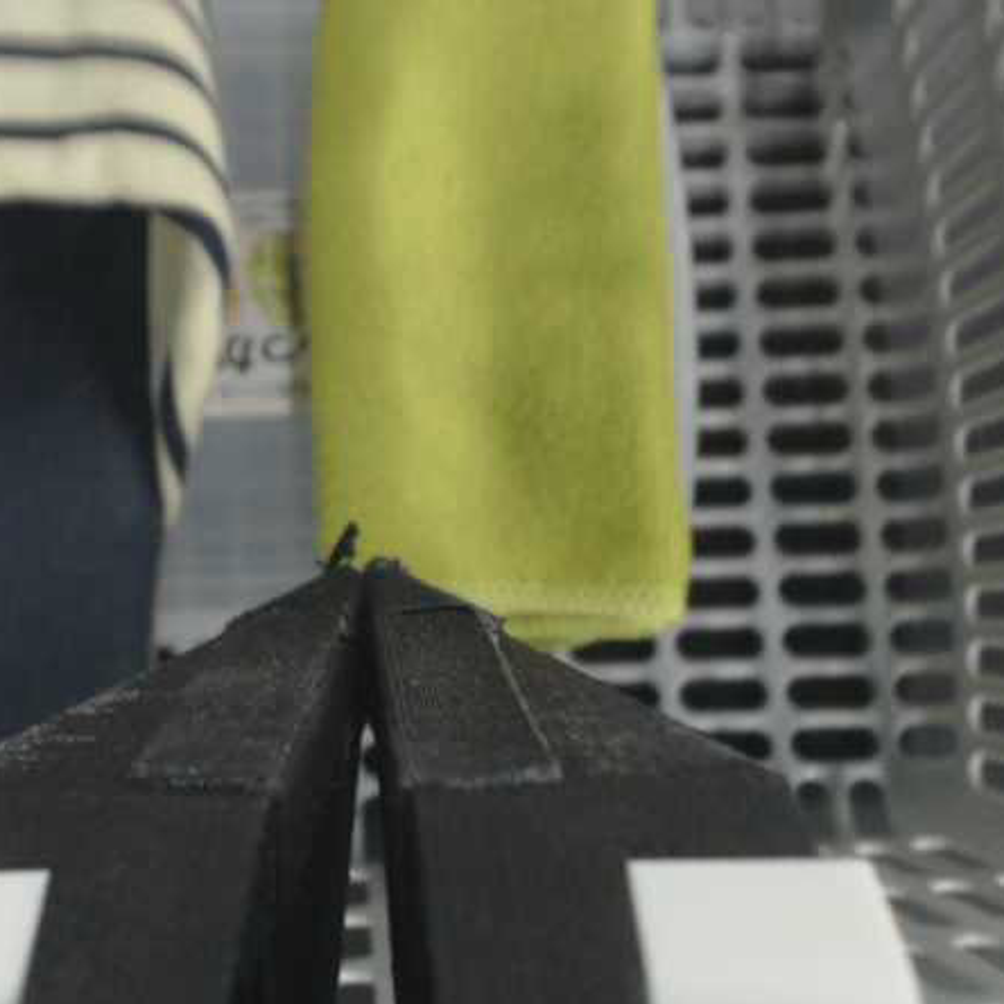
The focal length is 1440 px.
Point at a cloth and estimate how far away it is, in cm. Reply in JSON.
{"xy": [498, 451], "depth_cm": 29.7}
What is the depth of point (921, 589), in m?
0.385
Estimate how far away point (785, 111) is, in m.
0.409
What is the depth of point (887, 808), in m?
0.386
